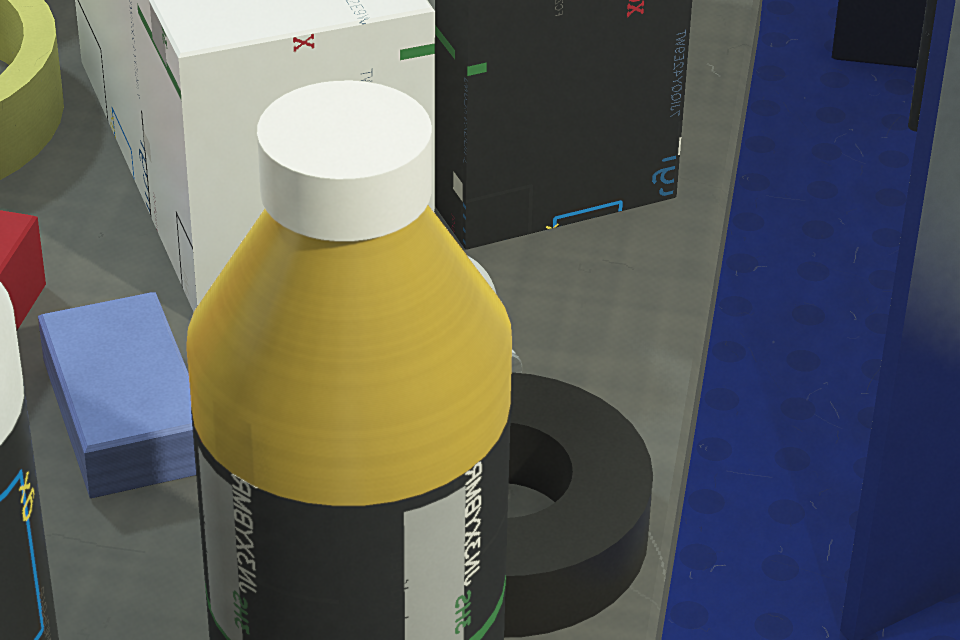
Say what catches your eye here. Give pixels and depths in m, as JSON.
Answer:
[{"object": "block", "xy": [121, 392], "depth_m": 0.564}]

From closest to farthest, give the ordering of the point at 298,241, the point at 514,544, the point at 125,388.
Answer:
the point at 298,241 → the point at 514,544 → the point at 125,388

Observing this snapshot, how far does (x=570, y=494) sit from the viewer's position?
0.54m

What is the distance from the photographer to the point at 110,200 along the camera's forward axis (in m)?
0.65

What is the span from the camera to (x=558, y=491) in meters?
0.56

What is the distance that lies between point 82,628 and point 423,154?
0.17 meters

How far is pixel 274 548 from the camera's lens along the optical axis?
0.44 meters

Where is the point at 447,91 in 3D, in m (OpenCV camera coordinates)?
(-0.008, -0.059, 0.618)

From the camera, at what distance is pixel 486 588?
462 mm

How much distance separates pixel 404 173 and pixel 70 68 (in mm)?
318

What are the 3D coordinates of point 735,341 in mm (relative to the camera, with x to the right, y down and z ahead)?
(202, 17, 1902)

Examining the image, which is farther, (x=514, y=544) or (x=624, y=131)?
(x=624, y=131)

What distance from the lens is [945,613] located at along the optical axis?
167.1 cm

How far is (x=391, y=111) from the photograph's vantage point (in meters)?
0.42

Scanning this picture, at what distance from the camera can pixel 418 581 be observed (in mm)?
444

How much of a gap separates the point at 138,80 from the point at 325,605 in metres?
0.22

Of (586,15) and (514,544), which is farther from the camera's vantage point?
(586,15)

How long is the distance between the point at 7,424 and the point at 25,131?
24.9cm
